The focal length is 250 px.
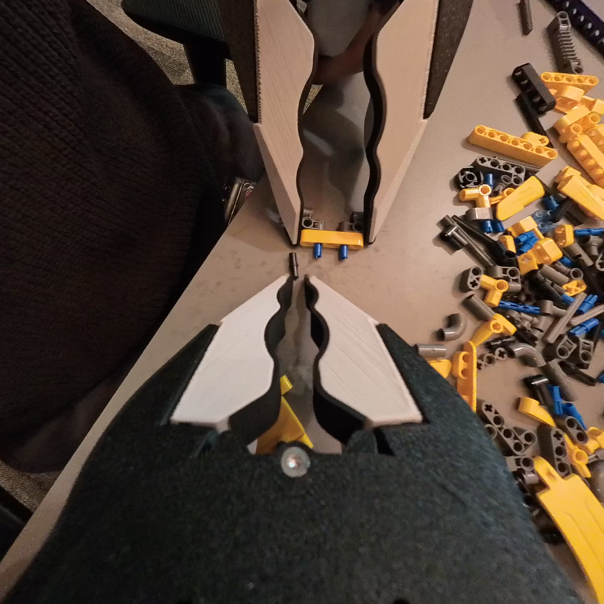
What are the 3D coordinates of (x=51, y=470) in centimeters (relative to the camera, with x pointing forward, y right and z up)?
(24.5, -24.3, -16.3)

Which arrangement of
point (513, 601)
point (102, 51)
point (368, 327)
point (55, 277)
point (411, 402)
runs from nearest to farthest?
point (513, 601) → point (411, 402) → point (368, 327) → point (55, 277) → point (102, 51)

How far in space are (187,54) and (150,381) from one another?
463mm

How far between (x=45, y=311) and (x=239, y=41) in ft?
0.592

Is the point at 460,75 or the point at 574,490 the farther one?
the point at 460,75

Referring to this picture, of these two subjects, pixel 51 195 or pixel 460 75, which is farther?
pixel 460 75

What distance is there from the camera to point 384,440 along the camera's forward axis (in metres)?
0.061

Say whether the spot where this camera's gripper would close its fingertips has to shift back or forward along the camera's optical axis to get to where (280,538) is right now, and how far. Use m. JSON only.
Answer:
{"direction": "back", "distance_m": 0.110}

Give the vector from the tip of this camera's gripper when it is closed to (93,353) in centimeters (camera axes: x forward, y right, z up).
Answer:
(4.2, -16.0, -5.4)

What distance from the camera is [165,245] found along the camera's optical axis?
211mm

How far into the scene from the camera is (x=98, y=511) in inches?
1.90

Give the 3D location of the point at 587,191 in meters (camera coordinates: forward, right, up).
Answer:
(0.161, 0.181, 0.070)

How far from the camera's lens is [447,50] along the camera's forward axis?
0.108 m

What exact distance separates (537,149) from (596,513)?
21.3 centimetres

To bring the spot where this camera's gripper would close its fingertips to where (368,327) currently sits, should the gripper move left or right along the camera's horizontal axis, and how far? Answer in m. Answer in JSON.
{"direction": "right", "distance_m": 0.025}

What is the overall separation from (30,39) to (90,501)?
19.9 cm

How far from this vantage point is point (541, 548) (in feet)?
0.146

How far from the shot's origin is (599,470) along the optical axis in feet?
0.447

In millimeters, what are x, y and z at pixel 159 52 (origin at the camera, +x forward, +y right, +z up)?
(1026, -578, 1011)

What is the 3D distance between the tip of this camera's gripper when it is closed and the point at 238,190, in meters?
0.183

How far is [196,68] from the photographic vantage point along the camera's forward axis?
35.3cm

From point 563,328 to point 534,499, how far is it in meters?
0.097

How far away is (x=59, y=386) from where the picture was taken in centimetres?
18.7

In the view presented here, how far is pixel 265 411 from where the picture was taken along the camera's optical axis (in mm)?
69

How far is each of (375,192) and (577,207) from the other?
0.147m

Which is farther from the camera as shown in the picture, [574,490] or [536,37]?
[536,37]

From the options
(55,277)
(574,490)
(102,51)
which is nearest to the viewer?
(574,490)
